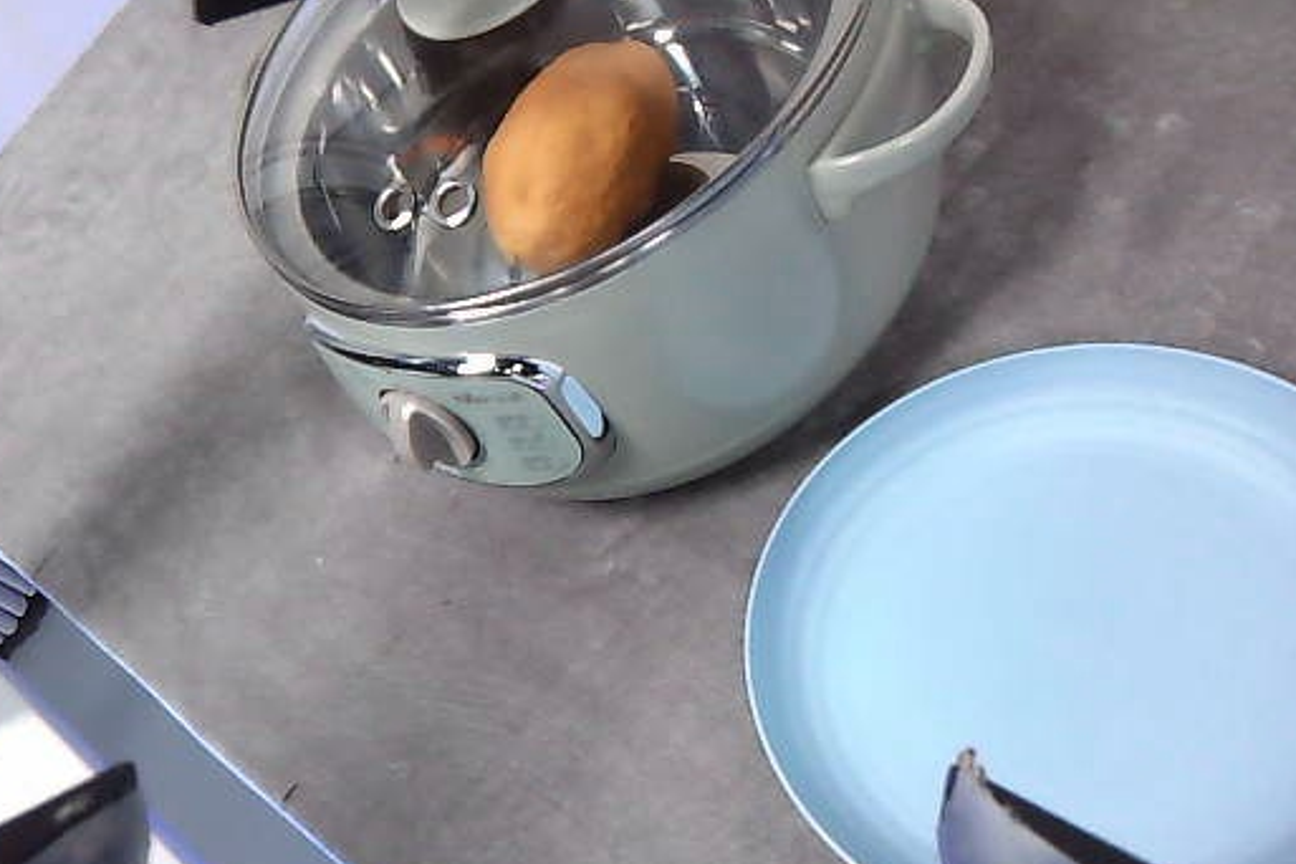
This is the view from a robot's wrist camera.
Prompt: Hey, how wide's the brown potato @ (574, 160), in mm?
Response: about 63 millimeters

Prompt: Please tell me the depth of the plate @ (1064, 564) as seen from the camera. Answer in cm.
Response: about 37.5 centimeters

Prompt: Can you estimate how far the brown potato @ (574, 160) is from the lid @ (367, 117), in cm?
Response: about 10.2 centimeters

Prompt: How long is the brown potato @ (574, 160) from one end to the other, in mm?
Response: about 90 millimeters

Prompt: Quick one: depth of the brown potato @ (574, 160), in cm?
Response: about 41.3 centimeters

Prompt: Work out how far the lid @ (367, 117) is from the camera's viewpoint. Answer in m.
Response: about 0.462 meters

